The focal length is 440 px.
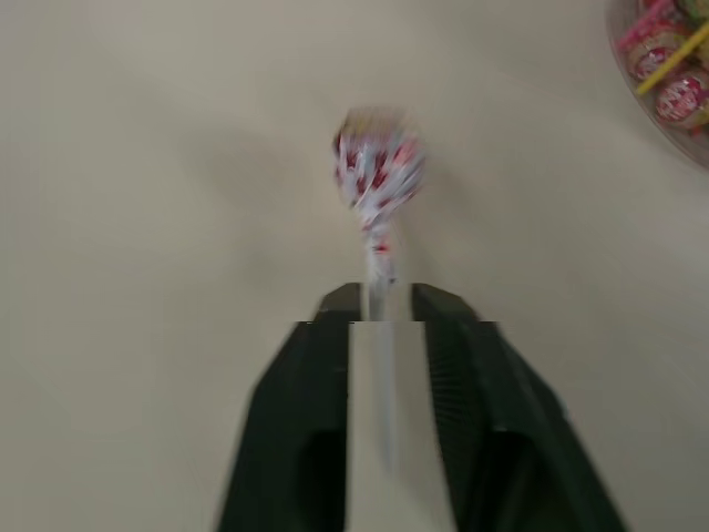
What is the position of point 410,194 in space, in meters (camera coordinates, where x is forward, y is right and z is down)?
(0.120, 0.015, -0.020)

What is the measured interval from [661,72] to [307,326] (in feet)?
0.655

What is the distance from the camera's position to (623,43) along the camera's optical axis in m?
0.195

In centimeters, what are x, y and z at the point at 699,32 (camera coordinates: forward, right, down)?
(16.9, 13.6, -9.3)

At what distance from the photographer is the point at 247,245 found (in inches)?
5.14

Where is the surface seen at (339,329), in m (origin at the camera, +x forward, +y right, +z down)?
(0.076, -0.003, 0.011)

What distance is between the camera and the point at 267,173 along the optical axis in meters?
0.139

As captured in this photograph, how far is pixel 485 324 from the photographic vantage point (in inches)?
3.00

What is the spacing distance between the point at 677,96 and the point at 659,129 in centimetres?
1.6

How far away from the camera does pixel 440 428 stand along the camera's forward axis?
0.268ft

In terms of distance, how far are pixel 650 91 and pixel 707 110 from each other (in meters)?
0.024

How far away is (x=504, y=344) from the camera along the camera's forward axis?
0.072 m

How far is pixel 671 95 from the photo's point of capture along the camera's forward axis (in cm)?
19.0

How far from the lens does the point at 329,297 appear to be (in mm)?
94

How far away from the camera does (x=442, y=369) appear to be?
3.29 inches
